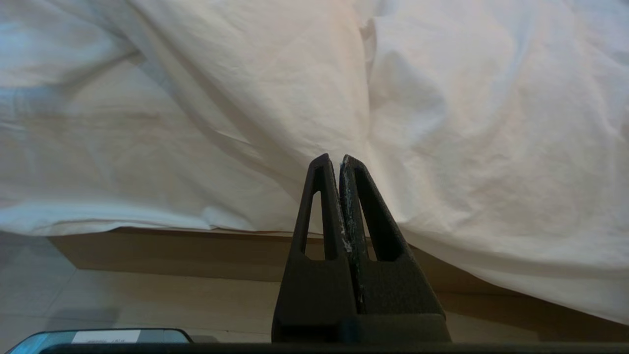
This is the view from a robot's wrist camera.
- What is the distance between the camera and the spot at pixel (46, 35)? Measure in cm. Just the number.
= 42.5
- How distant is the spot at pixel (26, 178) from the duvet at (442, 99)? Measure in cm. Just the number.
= 67.3
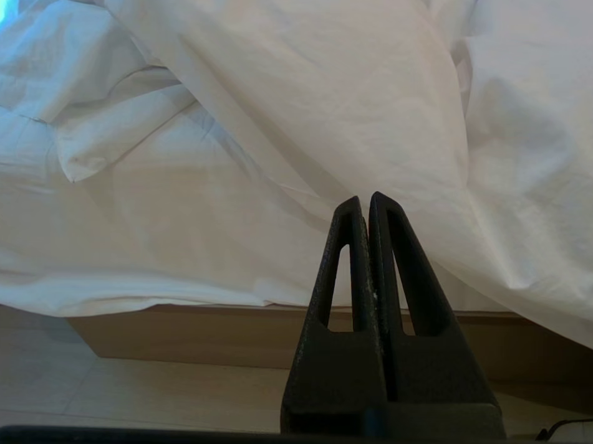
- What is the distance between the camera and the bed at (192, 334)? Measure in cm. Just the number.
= 77.2
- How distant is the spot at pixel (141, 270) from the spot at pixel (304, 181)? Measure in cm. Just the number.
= 32.5
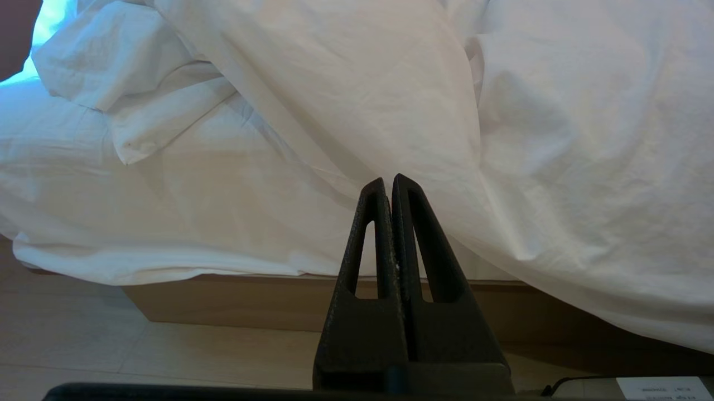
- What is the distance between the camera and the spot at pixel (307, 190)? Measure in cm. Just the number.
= 47.7
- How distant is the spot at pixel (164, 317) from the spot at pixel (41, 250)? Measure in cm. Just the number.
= 31.1
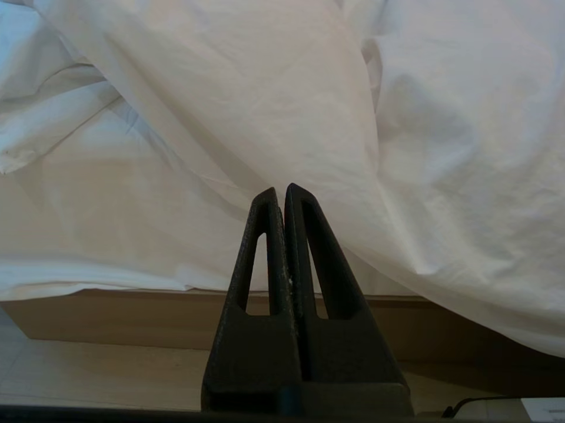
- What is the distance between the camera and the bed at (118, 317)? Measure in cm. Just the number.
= 72.6
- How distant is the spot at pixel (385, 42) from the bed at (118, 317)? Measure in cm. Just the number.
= 66.4
